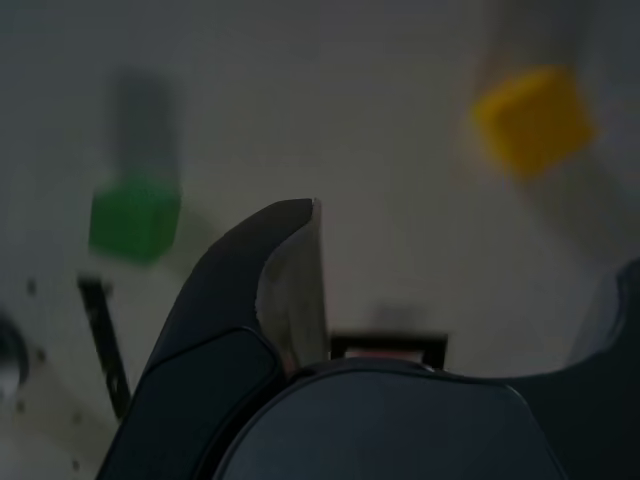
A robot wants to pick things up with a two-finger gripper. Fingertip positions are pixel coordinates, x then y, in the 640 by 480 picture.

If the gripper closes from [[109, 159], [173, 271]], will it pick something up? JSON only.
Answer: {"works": true}

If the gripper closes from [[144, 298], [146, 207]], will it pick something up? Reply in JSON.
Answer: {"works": false, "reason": "finger_hits_object"}

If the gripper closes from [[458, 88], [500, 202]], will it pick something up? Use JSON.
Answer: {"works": false, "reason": "slips"}

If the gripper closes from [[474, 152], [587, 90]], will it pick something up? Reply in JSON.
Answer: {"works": true}

